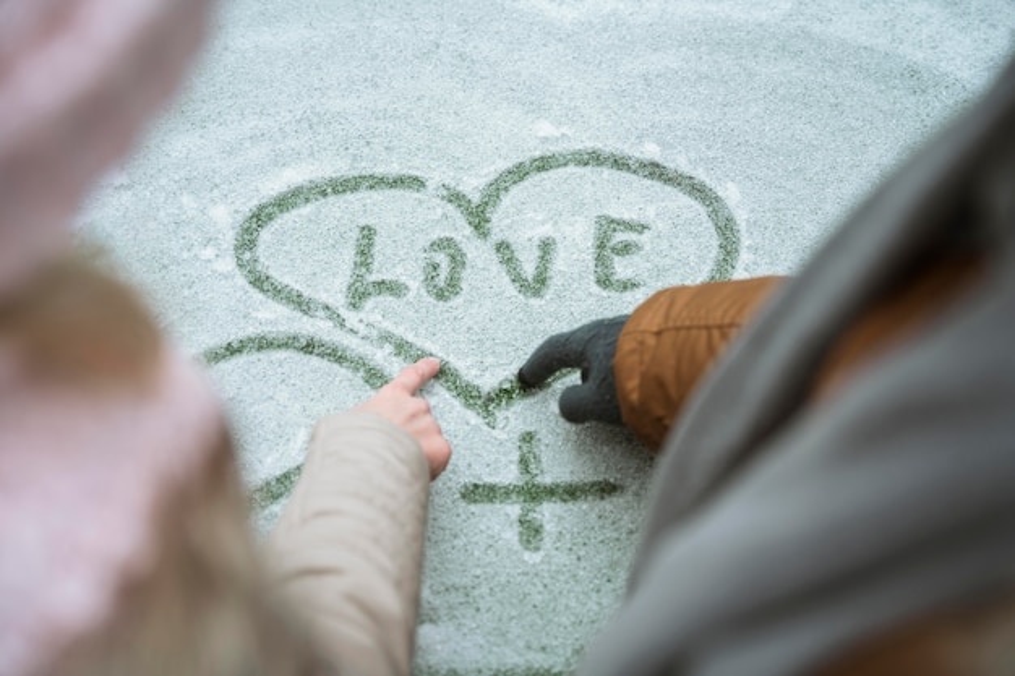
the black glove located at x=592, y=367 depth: 138 cm
